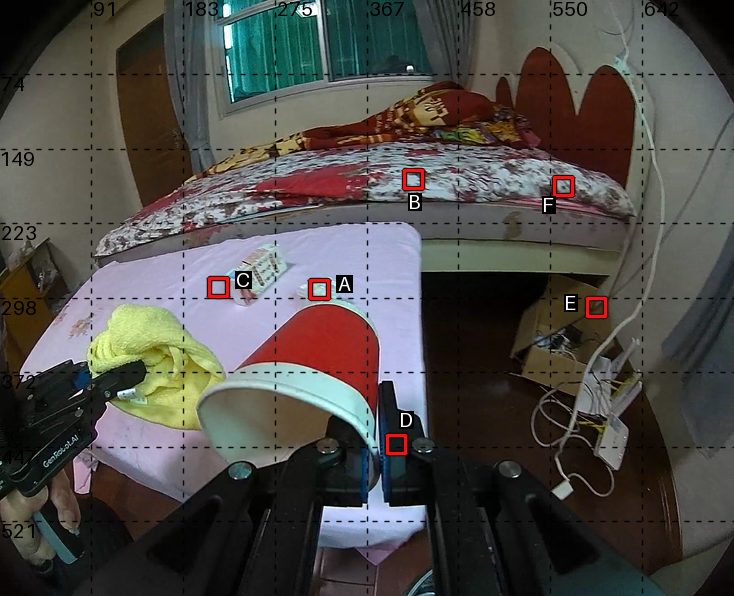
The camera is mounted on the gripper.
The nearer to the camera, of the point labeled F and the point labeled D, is the point labeled D.
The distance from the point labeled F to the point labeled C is 83cm.
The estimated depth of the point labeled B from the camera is 59cm.
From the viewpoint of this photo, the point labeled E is 73cm away.
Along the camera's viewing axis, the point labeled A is 33cm out.
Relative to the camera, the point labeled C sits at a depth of 46cm.
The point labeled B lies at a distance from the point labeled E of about 74cm.
